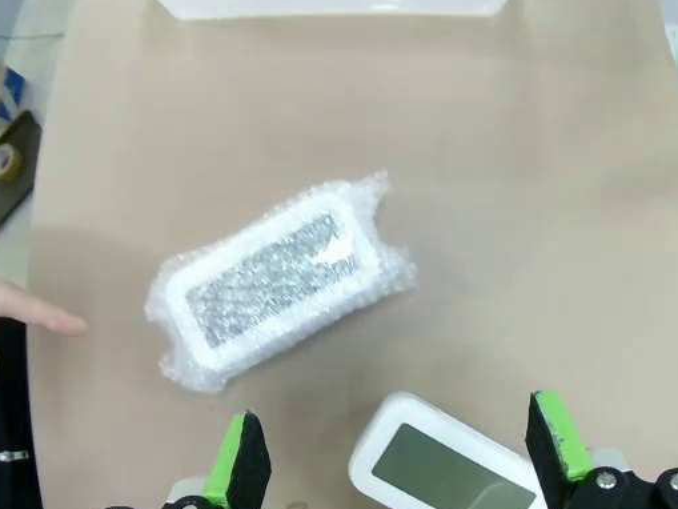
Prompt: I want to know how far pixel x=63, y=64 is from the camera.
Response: About 15.4 inches

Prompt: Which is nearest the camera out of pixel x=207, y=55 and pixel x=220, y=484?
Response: Pixel x=220, y=484

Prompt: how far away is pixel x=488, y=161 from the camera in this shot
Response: About 13.9 inches

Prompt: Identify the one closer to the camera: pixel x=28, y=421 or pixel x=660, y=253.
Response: Pixel x=660, y=253

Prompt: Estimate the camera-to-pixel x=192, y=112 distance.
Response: About 14.7 inches

